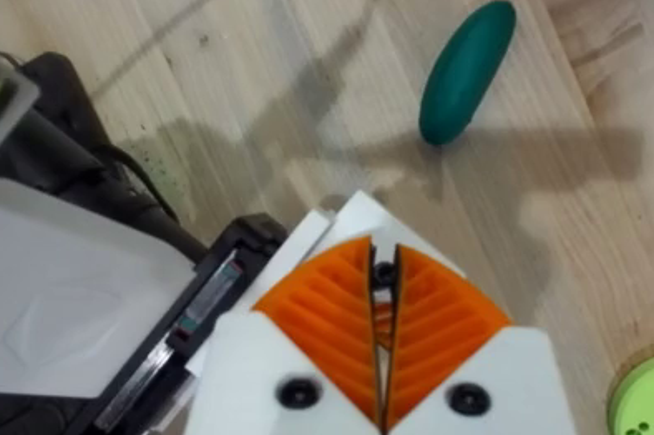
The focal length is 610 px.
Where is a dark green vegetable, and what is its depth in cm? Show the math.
Pixel: (467, 70)
Edge pixels: (439, 56), (491, 83)
Apparent size = √((491 - 439)² + (83 - 56)²) = 59 px
True size ≈ 3.3 cm
Depth = focal length × true size / apparent size = 610 × 3.3 / 59 = 34.1 cm
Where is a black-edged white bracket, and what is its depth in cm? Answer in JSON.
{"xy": [188, 341], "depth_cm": 21.4}
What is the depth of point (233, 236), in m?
0.213
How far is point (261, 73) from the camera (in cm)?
38.7
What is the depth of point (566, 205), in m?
0.374
